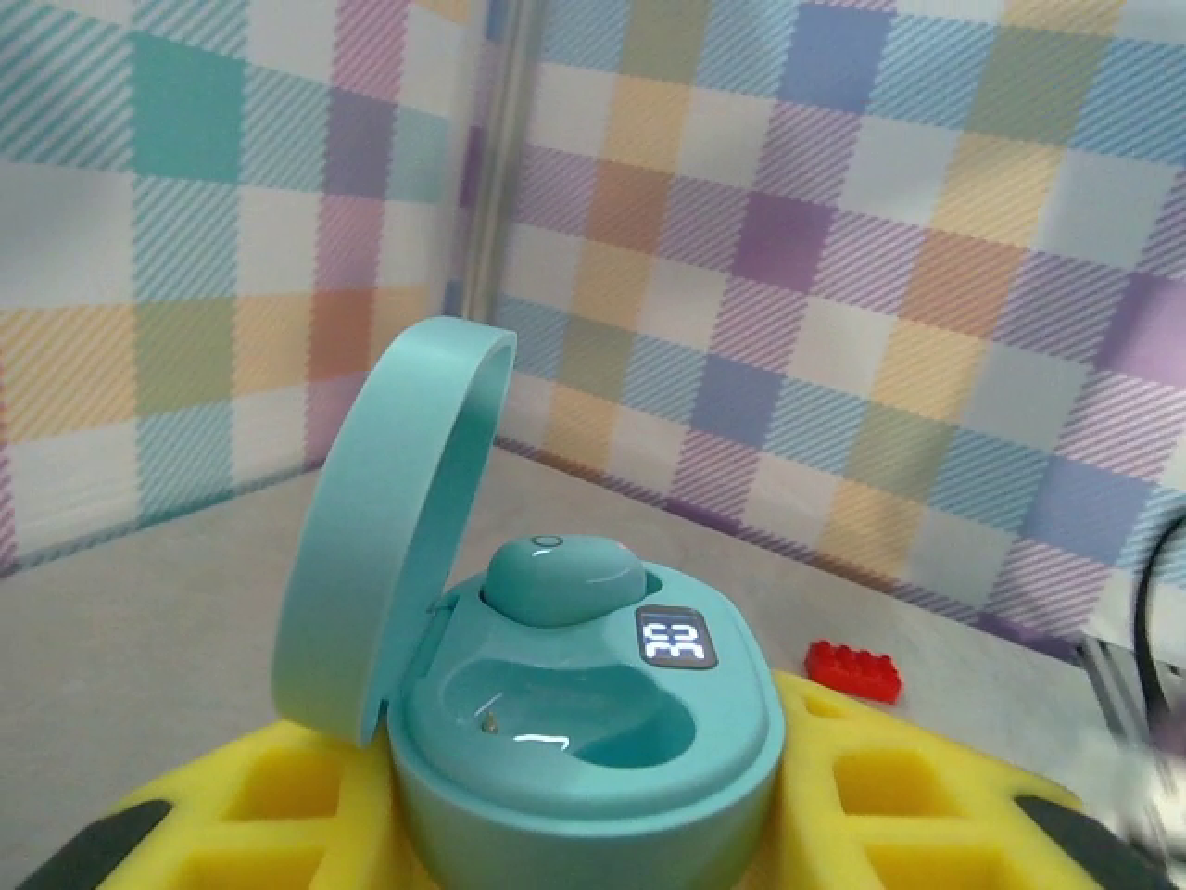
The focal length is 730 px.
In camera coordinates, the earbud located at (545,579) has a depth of nine centimetres.
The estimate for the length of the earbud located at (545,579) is two centimetres.
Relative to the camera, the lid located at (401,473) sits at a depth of six centimetres.
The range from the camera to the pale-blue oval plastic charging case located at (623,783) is six centimetres.
